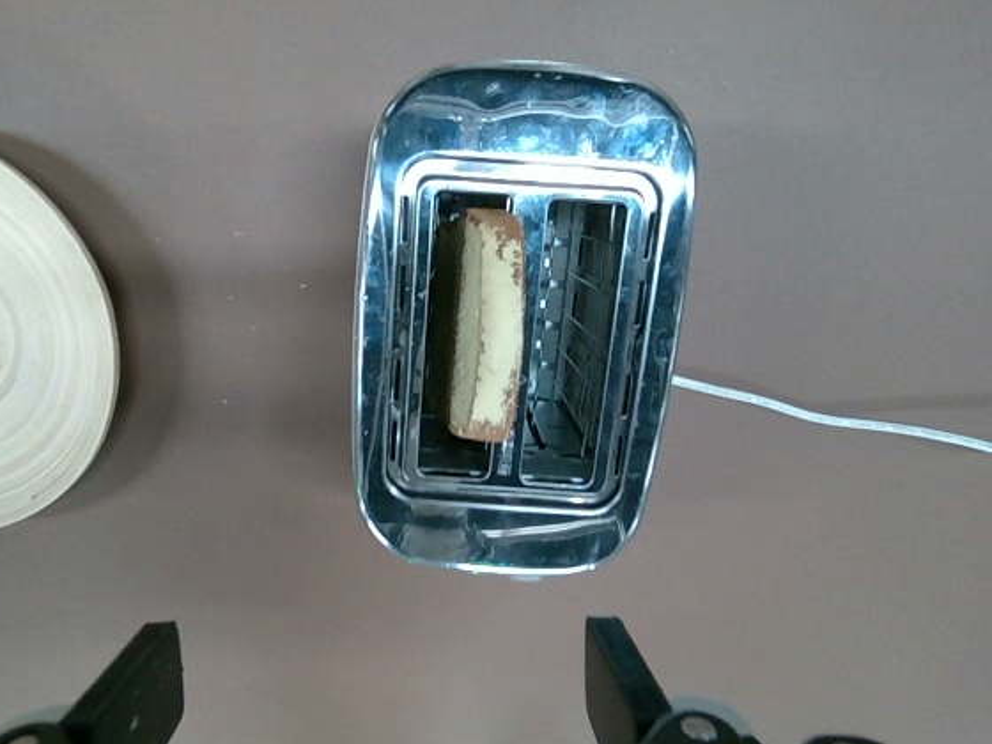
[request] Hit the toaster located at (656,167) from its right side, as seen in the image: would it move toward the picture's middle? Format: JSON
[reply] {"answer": "yes"}
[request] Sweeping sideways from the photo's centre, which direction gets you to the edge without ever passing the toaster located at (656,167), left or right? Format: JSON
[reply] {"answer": "left"}
